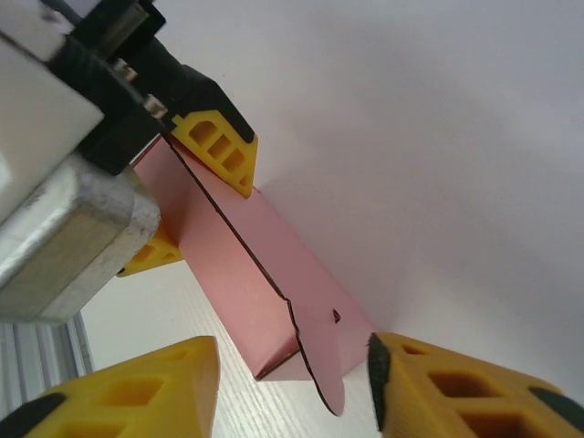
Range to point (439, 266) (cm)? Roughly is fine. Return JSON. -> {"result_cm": 22}
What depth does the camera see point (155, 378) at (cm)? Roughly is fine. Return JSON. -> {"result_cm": 7}
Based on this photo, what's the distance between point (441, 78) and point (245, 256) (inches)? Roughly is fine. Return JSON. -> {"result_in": 8}
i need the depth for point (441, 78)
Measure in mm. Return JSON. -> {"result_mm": 262}
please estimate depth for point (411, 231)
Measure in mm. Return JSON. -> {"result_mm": 230}
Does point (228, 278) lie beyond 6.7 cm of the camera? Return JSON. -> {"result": true}
